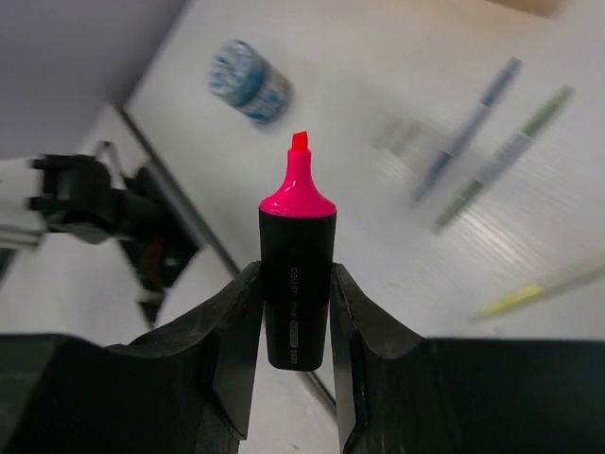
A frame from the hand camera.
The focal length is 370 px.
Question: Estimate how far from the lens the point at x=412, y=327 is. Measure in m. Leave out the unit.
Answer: 0.301

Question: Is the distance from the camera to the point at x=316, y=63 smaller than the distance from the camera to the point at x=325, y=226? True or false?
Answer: False.

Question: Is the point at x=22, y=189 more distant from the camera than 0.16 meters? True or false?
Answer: True.

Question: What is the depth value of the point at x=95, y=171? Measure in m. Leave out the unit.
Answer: 0.403

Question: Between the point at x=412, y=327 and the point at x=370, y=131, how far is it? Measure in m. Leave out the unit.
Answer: 0.187

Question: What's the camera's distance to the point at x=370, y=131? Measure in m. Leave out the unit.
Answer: 0.363

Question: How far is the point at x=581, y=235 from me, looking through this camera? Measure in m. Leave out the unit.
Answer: 0.252

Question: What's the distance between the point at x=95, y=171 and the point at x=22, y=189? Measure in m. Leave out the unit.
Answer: 0.068

